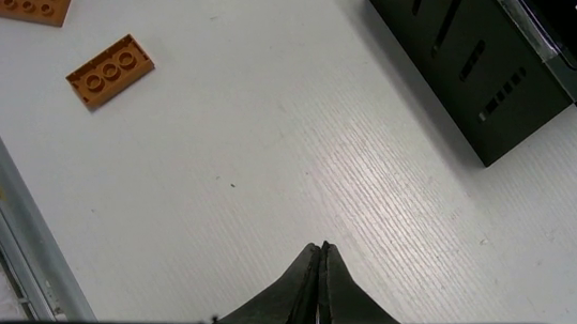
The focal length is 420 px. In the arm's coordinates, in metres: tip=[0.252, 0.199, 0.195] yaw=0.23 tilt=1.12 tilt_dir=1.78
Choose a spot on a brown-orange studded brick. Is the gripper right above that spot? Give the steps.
Brown-orange studded brick: at (104, 77)
Going straight down, the gripper lands at: (323, 281)
Gap right in the image ≈ -0.185 m
Gap up in the image ≈ 0.166 m
Image right, in the arm's axes = (cos(yaw), sin(yaw)) = (cos(0.23), sin(0.23)) = (0.974, 0.228)
Image up, in the arm's axes = (-sin(yaw), cos(yaw)) = (-0.228, 0.974)
Move = gap right * image right + gap up * image up = -0.185 * (0.974, 0.228) + 0.166 * (-0.228, 0.974) = (-0.218, 0.120) m
New position = tip + move = (0.252, 0.199) + (-0.218, 0.120) = (0.034, 0.319) m
Distance to move = sqrt((-0.218)^2 + 0.120^2) = 0.249 m
Lined up (within 0.02 m)? 0.249 >= 0.02, so no
